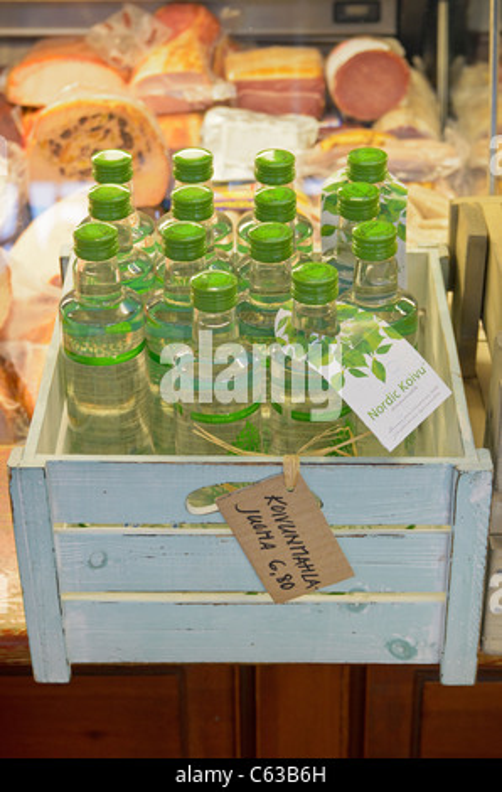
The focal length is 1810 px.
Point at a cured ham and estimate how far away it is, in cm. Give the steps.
Pixel: (96, 133)
Edge pixels: (31, 130), (167, 155)
Size in pixels = sqrt((167 - 31)^2 + (155 - 130)^2) = 138 px
Physical size ≈ 13.3 cm
Depth = focal length * physical size / size in pixels = 1810 * 13.3 / 138 = 174.4 cm
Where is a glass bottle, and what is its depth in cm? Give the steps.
Pixel: (103, 351)
Edge pixels: (93, 223), (112, 452)
Size in pixels = sqrt((112 - 93)^2 + (452 - 223)^2) = 230 px
Physical size ≈ 15.1 cm
Depth = focal length * physical size / size in pixels = 1810 * 15.1 / 230 = 118.8 cm
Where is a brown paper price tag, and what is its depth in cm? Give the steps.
Pixel: (285, 538)
Edge pixels: (243, 489), (327, 585)
Size in pixels = sqrt((327 - 243)^2 + (585 - 489)^2) = 128 px
Physical size ≈ 8.1 cm
Depth = focal length * physical size / size in pixels = 1810 * 8.1 / 128 = 114.5 cm
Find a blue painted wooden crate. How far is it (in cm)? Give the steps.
Pixel: (201, 572)
Edge pixels: (19, 565), (487, 524)
Size in pixels = sqrt((487 - 19)^2 + (565 - 524)^2) = 470 px
Physical size ≈ 30.3 cm
Depth = focal length * physical size / size in pixels = 1810 * 30.3 / 470 = 116.7 cm
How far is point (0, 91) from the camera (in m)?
1.86
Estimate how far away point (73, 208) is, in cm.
172.1
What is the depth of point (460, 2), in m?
1.82
